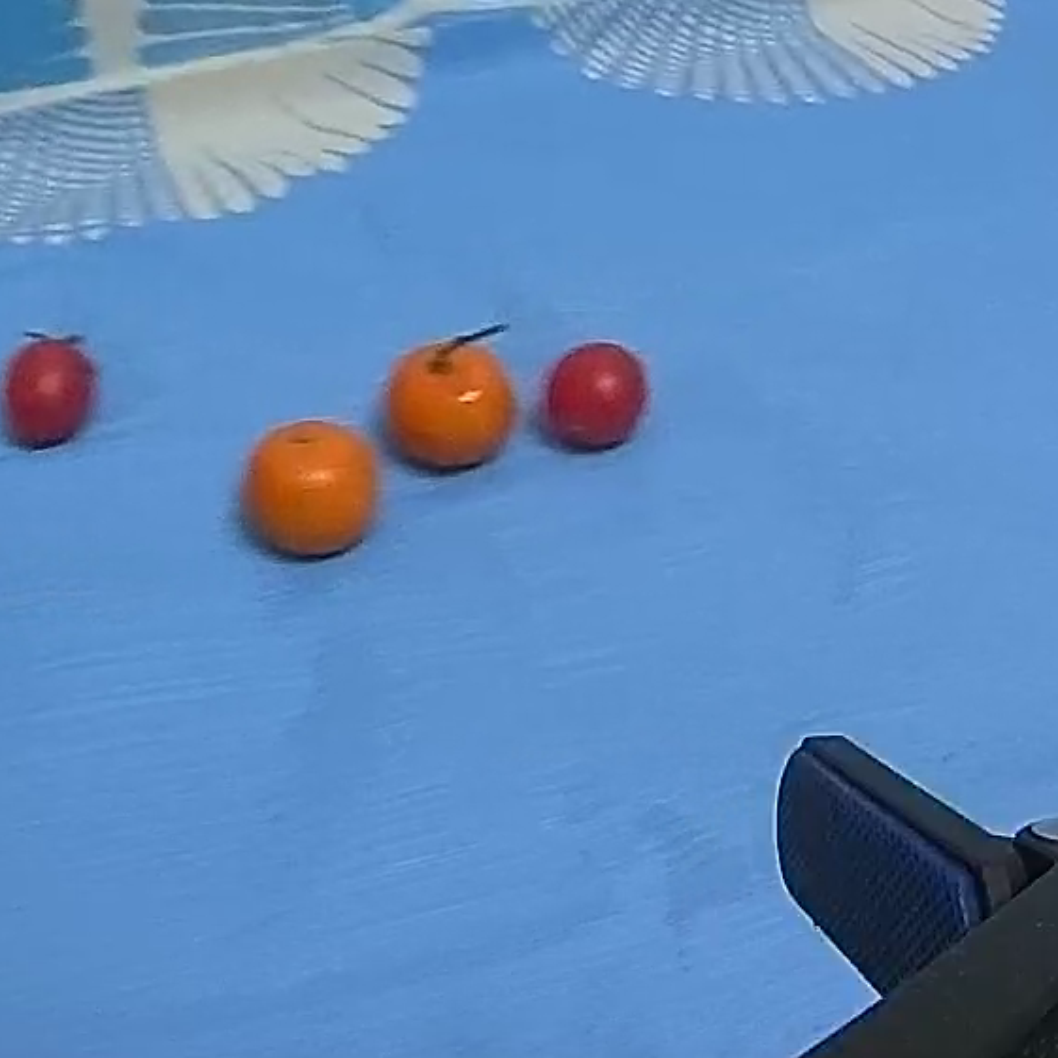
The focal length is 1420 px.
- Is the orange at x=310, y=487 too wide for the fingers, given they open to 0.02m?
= yes
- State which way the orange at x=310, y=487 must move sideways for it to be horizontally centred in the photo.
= right
